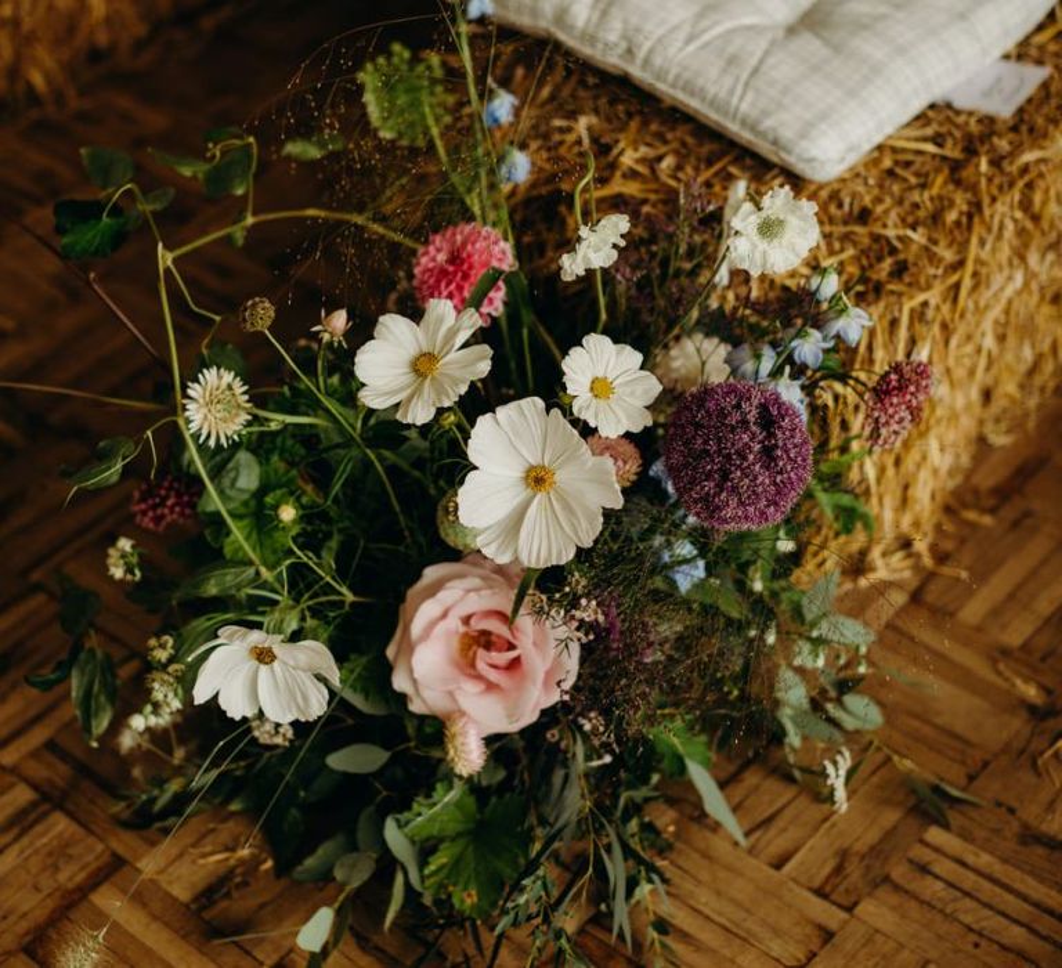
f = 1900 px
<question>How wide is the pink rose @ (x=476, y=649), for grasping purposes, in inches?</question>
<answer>roughly 3.4 inches</answer>
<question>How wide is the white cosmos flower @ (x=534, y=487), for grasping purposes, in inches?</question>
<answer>roughly 2.8 inches</answer>
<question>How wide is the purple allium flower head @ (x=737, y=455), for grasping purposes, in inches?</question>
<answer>roughly 2.7 inches</answer>
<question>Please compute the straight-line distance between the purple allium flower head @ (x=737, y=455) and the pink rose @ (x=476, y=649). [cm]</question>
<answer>I get 16.3 centimetres.</answer>
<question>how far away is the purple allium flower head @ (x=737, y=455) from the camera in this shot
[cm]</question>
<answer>Maybe 85.1 centimetres.</answer>
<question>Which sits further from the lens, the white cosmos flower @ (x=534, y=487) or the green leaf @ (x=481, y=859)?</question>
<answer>The green leaf.</answer>
